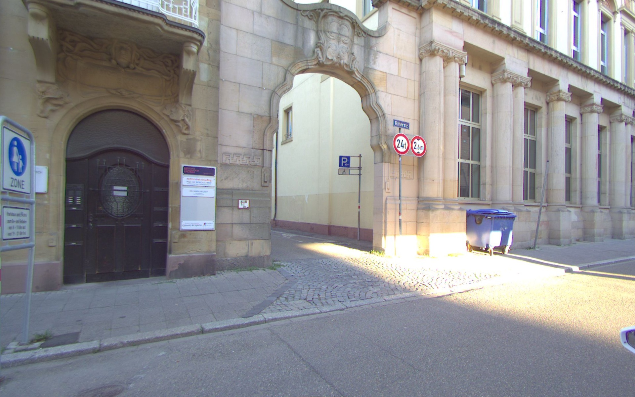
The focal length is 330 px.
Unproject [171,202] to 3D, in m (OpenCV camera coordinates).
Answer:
(-2.78, 0.04, 6.08)

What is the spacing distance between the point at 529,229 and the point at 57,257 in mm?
14411

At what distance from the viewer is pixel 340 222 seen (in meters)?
13.2

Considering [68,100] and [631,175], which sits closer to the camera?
[68,100]

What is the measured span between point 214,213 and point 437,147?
6521 millimetres

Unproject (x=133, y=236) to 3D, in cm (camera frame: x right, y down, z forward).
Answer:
(-346, 64, 605)

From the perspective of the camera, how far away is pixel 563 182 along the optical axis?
15.2 meters

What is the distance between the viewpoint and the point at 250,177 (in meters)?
7.20

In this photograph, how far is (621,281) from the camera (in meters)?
6.87

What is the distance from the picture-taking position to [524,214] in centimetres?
1178

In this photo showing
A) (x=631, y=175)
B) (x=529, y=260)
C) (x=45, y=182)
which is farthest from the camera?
(x=631, y=175)

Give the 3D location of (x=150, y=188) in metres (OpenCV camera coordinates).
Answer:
(-3.21, -0.22, 6.18)

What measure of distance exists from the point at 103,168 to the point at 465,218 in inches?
386

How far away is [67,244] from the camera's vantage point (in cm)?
552

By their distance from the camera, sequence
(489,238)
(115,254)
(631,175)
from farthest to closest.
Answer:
(631,175) → (489,238) → (115,254)

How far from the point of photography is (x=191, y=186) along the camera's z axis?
20.4ft

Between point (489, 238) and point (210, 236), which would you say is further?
point (489, 238)

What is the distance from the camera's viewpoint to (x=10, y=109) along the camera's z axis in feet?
16.2

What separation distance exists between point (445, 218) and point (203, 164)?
6.91m

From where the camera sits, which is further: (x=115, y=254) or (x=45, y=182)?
(x=115, y=254)

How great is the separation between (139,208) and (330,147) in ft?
29.8

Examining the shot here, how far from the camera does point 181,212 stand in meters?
6.14

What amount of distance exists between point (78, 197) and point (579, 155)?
1866 cm
